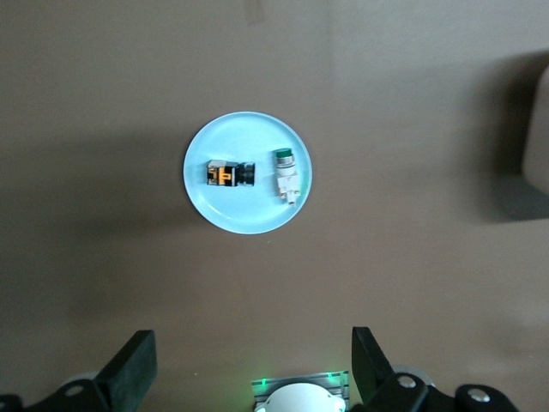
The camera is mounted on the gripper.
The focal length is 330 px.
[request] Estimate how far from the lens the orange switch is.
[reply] The z-distance from the camera to the orange switch is 18.2in.
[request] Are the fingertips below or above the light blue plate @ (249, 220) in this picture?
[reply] The fingertips appear below the light blue plate @ (249, 220) in the picture.
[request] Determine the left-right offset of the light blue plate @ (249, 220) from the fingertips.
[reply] With respect to the gripper tips, the lateral displacement of the light blue plate is 1.4in to the left.
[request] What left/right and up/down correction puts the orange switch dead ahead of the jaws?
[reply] To point right at the orange switch, I need to shift 2.2in to the left and 3.3in up.
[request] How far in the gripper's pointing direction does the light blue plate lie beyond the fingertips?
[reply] The forward distance from the fingertips along the gripper's pointing direction to the light blue plate is 14.2in.
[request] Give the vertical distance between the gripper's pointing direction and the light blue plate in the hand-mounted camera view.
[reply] Aligning the fingers with the light blue plate, as seen in the wrist camera, takes a vertical move of 0.5in up.
